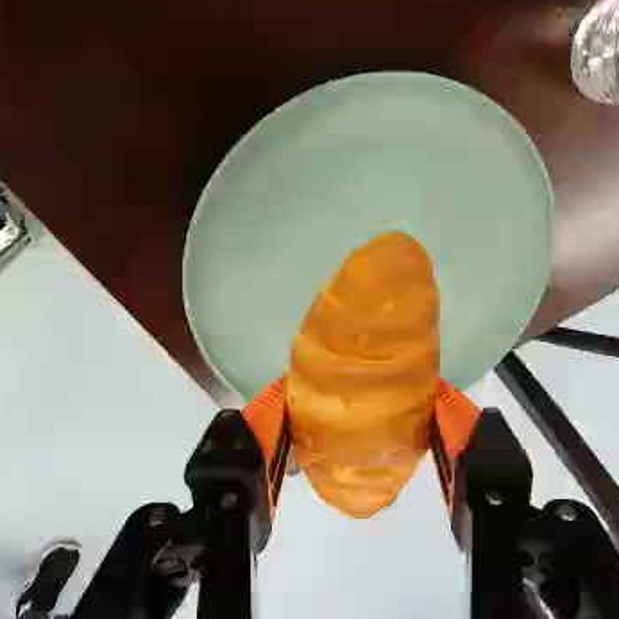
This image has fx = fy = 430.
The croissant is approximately 5.7 cm in width.
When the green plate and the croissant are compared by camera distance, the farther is the green plate.
